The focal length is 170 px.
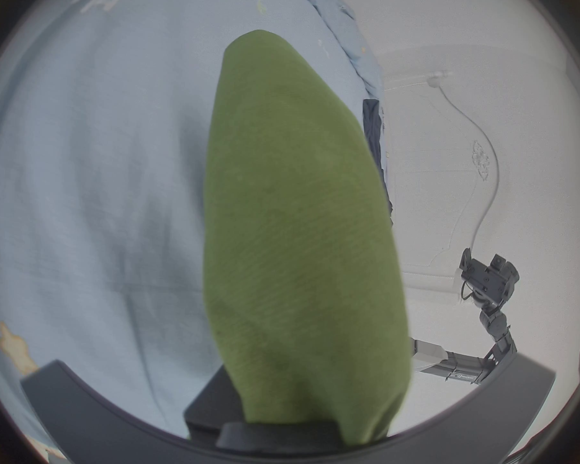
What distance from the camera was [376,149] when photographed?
504 millimetres

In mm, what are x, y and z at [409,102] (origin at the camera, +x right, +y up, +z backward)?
(781, 833, -755)

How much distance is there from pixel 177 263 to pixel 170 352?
0.070 metres

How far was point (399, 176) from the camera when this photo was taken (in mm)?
806

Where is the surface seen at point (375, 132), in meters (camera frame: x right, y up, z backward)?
(0.302, 0.349, -0.494)

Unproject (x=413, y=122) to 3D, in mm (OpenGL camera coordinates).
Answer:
(751, 656, -751)

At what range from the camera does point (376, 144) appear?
1.649 ft

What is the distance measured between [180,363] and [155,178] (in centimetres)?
13.8

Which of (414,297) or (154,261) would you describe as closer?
(154,261)

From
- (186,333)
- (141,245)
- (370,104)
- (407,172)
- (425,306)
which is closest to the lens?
(141,245)

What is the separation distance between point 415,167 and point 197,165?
104.0cm

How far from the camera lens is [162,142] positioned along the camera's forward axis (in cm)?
8.3

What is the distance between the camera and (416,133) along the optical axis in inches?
29.22

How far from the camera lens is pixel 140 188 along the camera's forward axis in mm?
77

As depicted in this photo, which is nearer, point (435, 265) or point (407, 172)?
point (435, 265)

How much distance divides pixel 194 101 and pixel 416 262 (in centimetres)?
97.2

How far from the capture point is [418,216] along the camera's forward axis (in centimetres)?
73.0

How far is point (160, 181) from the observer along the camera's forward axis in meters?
0.087

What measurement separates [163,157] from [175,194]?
2.6 cm

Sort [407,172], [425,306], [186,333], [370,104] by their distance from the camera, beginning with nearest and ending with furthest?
[186,333] < [370,104] < [425,306] < [407,172]

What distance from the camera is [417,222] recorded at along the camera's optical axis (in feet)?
2.396

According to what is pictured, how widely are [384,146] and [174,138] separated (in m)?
1.040

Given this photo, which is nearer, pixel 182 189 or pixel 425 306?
pixel 182 189
